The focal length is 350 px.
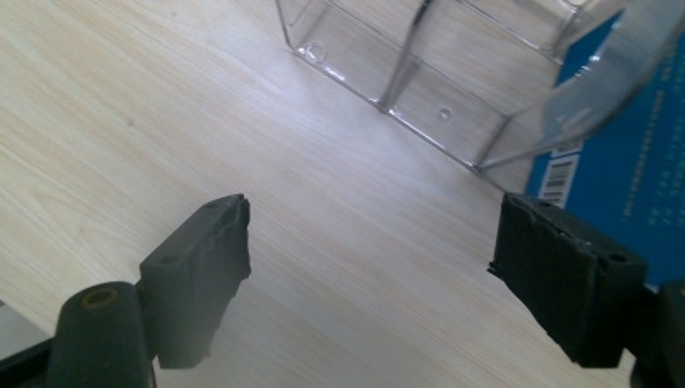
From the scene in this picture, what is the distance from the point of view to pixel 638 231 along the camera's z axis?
14.4 cm

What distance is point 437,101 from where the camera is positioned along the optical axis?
247 millimetres

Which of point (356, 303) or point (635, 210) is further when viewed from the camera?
point (356, 303)

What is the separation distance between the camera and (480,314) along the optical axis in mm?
241

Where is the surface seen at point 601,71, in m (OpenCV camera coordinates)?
(0.110, -0.051, 0.147)

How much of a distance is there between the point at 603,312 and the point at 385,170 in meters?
0.185

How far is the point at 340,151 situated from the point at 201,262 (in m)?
0.182

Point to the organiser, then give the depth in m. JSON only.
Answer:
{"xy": [404, 73], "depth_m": 0.248}

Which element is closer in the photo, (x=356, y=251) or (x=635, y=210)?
(x=635, y=210)

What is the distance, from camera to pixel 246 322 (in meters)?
0.242

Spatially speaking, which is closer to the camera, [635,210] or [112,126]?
[635,210]

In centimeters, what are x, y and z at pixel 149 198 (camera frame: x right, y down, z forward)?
(-13.6, 0.3, 24.6)

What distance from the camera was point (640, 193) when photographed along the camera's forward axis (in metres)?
0.148

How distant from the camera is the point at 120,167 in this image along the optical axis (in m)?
0.247

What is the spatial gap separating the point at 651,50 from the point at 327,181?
0.176 metres

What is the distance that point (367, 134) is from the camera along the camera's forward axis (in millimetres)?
247

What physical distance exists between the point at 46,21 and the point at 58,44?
0.065 ft

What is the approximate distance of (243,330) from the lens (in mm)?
242

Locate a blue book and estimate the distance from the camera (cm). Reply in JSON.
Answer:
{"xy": [621, 186], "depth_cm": 15.9}
